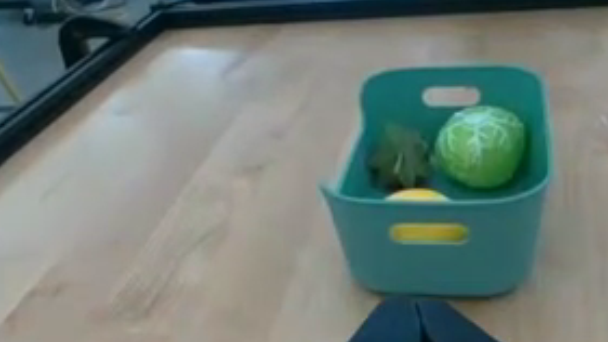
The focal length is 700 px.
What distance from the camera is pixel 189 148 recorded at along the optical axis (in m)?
0.51

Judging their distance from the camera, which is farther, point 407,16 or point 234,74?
point 407,16

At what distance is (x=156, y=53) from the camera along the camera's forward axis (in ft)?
2.34

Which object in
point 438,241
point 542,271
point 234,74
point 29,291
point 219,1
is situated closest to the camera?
point 438,241

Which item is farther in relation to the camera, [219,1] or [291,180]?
[219,1]

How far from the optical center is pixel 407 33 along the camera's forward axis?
2.197 ft

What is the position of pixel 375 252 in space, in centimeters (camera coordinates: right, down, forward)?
(3.2, 3.6, 31.1)

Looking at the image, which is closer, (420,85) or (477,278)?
(477,278)

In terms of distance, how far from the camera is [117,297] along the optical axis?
0.36 meters

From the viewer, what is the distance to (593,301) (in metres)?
0.30

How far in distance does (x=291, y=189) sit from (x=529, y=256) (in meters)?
0.17

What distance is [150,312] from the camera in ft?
1.14

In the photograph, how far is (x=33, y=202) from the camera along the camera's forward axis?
18.52 inches

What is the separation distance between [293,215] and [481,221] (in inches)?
5.63

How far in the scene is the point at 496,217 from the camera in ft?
0.95

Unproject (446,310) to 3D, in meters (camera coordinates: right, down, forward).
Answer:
(0.021, 0.020, 0.100)

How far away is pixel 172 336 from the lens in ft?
1.08

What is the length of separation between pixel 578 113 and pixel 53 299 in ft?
1.15

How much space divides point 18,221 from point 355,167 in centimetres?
21.7

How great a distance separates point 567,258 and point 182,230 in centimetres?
21.4

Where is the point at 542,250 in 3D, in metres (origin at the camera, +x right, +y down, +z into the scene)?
(0.120, 0.040, 0.344)

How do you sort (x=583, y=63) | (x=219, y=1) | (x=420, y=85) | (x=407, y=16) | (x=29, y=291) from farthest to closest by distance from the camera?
(x=219, y=1) > (x=407, y=16) > (x=583, y=63) > (x=420, y=85) > (x=29, y=291)
